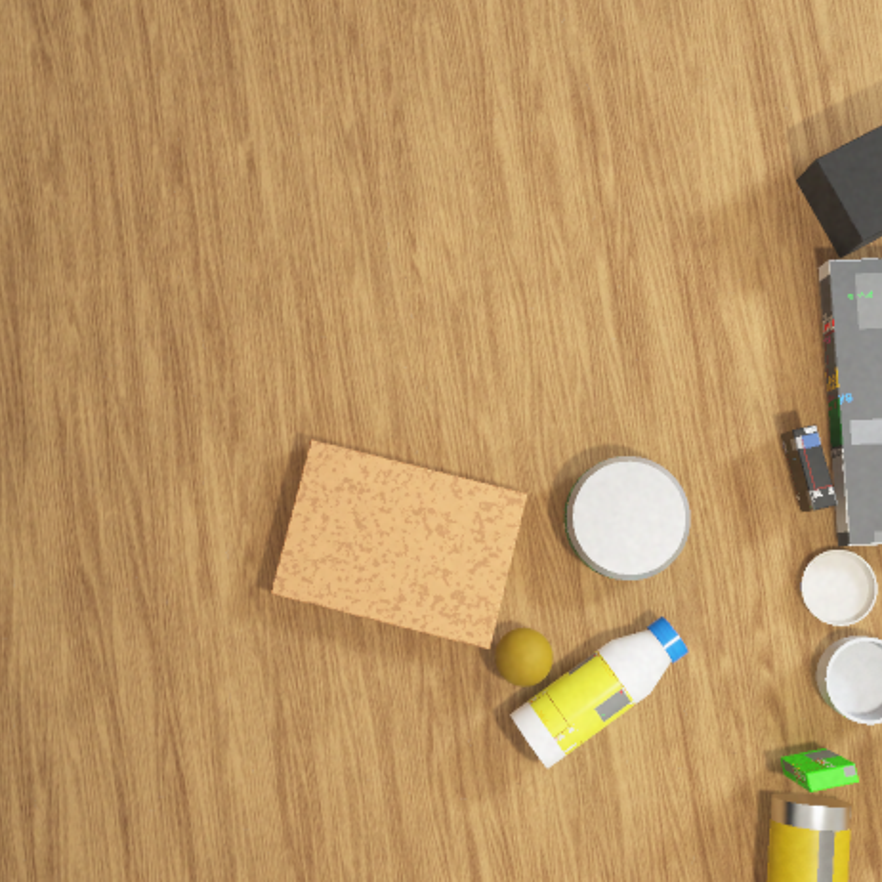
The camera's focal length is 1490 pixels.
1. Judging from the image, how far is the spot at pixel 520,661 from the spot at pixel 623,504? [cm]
12.7
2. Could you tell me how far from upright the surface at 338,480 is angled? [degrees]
90
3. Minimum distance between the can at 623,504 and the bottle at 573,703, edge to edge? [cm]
2.8
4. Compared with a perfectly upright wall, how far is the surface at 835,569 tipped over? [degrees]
90
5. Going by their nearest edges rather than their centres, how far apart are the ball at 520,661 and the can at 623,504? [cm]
5.7
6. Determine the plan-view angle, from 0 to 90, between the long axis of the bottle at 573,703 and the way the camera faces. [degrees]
60
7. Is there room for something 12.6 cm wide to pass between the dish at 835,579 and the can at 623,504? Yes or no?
no
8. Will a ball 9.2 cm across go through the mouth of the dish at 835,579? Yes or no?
no
